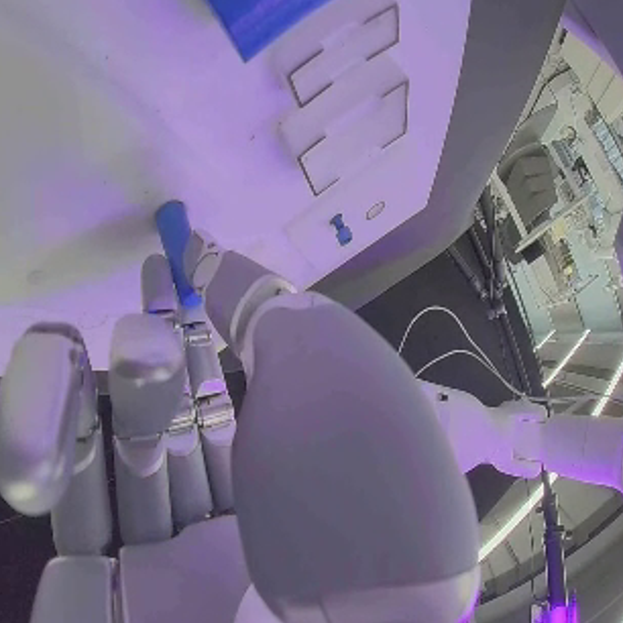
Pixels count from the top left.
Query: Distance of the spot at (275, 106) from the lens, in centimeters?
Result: 12.5 cm, roughly.
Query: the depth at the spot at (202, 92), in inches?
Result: The spot at (202, 92) sits about 3.8 in away.
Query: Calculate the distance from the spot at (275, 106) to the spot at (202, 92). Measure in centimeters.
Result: 4.0 cm or so.
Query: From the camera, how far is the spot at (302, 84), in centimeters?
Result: Looks like 11.1 cm.
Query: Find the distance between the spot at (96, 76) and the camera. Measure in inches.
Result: I'd estimate 2.5 in.
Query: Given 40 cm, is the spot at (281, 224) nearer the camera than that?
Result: Yes
